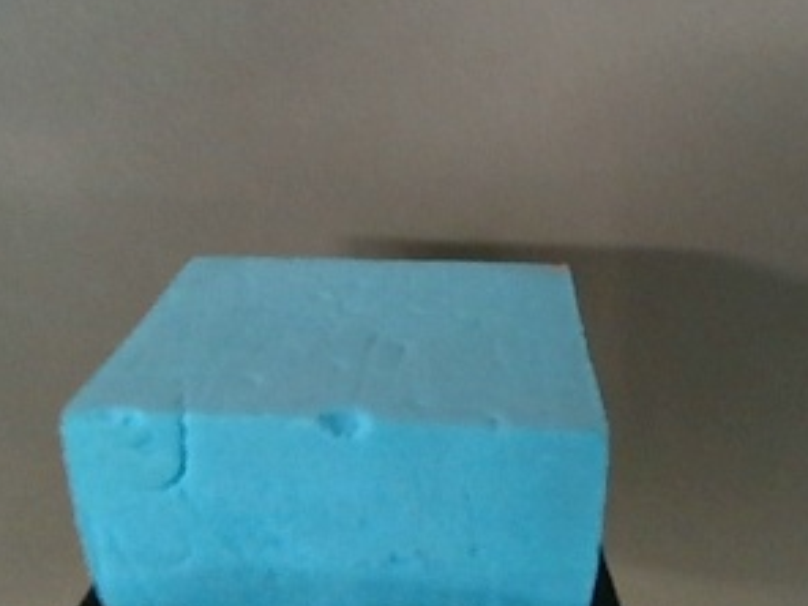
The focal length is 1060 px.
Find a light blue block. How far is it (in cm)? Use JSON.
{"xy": [339, 465], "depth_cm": 11.9}
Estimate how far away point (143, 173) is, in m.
0.21
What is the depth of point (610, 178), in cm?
19.8
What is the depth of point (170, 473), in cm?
12.0
